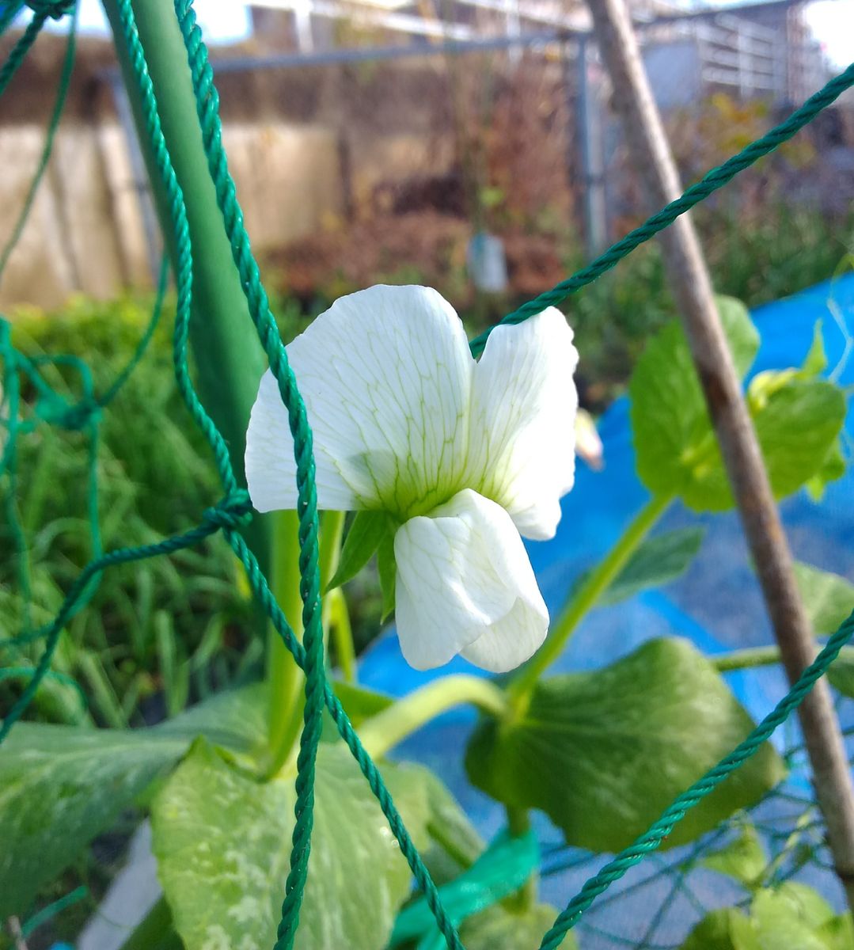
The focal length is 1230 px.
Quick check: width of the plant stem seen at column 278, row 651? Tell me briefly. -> Probably around 0.4 cm.
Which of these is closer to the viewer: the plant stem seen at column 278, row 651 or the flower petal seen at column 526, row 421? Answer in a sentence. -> It looks like the flower petal is nearer.
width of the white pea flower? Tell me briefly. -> About 3.2 cm across.
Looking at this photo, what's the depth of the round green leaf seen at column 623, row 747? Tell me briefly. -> 16.1 cm or so.
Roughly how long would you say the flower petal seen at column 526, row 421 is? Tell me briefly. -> Estimated 2.1 cm.
